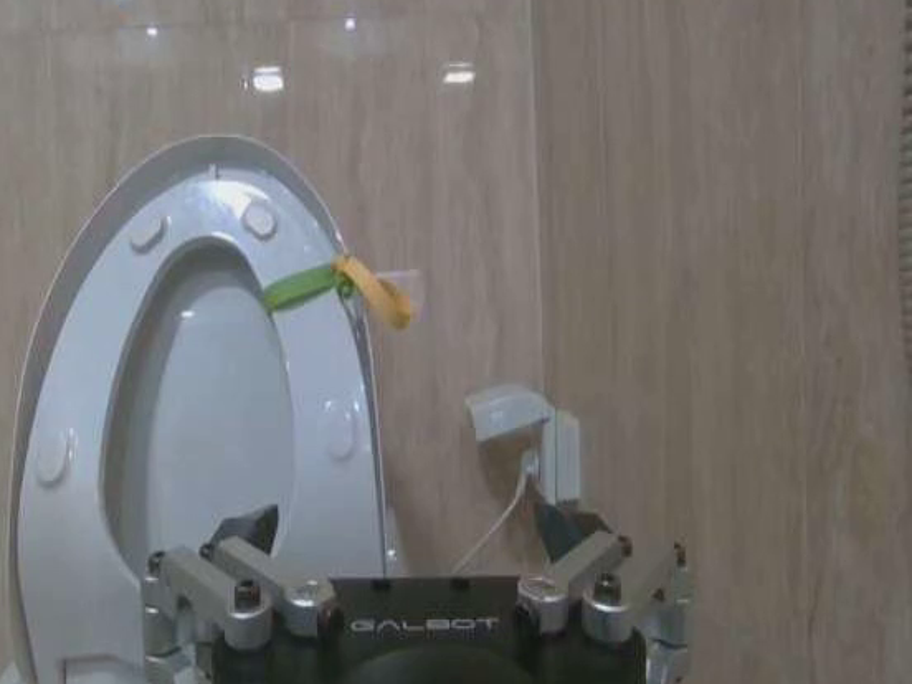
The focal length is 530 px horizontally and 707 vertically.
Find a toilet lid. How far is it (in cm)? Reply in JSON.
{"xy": [182, 389], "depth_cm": 62.5}
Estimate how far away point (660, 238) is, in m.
0.56
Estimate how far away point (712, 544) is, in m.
0.49
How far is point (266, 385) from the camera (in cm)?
62.5
